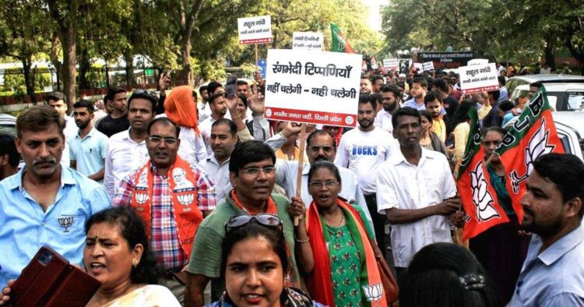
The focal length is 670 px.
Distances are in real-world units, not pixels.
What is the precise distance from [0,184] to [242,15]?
29.7m

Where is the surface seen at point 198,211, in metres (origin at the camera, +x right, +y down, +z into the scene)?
(-0.64, 0.40, 4.64)

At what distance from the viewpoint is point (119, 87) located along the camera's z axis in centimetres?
816

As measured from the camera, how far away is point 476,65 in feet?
37.4

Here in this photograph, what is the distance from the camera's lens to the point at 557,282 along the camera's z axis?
9.74ft

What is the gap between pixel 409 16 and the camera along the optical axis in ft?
191

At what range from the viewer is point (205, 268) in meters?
3.62

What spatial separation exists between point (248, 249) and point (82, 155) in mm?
4570

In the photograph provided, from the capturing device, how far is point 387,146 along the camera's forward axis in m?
6.98

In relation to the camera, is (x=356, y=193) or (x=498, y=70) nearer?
(x=356, y=193)

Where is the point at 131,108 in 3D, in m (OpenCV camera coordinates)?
(-1.48, -0.41, 6.20)

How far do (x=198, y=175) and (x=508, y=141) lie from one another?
2237 millimetres

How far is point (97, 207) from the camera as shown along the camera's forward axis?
150 inches

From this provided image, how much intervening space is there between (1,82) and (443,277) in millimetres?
32606

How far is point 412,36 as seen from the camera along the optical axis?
6825 centimetres

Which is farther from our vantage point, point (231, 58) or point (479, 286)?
point (231, 58)

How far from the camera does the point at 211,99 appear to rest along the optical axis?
8266 mm

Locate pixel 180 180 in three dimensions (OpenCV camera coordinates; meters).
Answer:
(-0.77, 0.19, 4.66)

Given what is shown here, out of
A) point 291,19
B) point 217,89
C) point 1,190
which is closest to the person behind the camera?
point 1,190

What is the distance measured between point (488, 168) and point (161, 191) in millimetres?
2649

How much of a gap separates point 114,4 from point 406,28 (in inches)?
1879

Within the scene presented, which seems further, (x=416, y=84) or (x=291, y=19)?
(x=291, y=19)

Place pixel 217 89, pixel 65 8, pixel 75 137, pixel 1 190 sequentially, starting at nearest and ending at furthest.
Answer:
pixel 1 190 < pixel 75 137 < pixel 217 89 < pixel 65 8
